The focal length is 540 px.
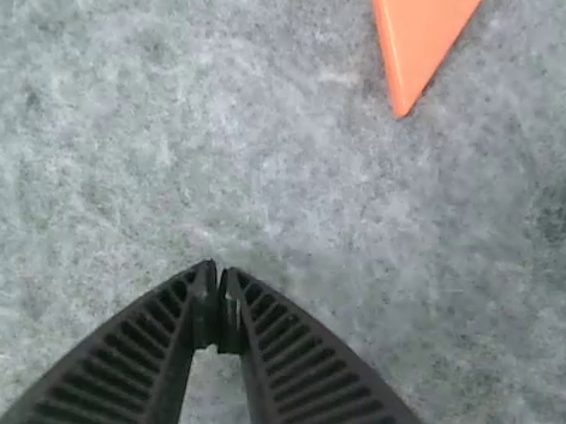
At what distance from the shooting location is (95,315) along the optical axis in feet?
0.432

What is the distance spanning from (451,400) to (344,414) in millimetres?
65

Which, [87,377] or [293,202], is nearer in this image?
[87,377]

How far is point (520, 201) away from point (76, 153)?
11.6 centimetres

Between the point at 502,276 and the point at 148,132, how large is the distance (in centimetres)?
9.9

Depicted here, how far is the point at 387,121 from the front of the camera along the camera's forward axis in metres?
0.143

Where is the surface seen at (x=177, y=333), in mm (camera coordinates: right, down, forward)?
(-20, 23, 104)

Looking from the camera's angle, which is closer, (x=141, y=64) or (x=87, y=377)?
(x=87, y=377)

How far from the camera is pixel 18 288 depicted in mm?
130

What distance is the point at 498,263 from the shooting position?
14.5 cm

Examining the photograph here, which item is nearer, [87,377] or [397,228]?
[87,377]

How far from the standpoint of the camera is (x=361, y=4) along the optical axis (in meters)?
0.144

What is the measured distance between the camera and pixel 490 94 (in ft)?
0.485

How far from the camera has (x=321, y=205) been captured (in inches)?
5.50

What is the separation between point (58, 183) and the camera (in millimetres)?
132

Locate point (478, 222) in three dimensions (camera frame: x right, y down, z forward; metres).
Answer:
(0.051, 0.003, 0.145)

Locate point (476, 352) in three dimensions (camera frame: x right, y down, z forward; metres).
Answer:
(0.049, 0.036, 0.143)

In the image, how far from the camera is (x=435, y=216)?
0.143 m

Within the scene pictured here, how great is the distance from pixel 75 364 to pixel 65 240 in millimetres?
49

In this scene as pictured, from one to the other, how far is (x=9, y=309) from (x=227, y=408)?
0.058m

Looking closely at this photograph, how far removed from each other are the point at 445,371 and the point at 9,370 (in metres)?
0.107
